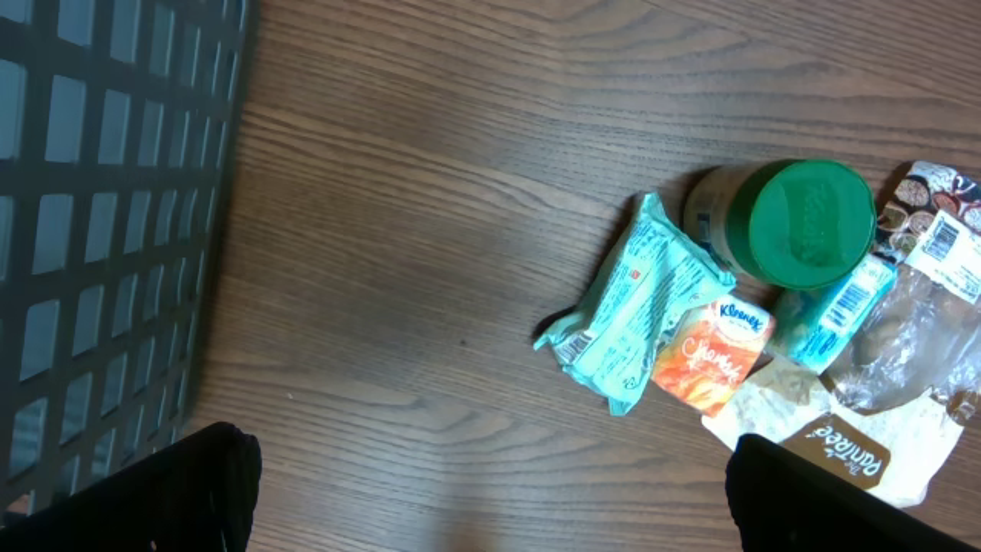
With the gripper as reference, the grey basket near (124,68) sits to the left.
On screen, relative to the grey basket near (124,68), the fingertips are lower.
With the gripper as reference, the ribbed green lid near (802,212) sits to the right.
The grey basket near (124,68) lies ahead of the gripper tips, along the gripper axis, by 0.117 meters.
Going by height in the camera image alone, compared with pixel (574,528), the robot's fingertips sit higher.
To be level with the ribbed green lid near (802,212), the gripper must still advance 0.162 meters.
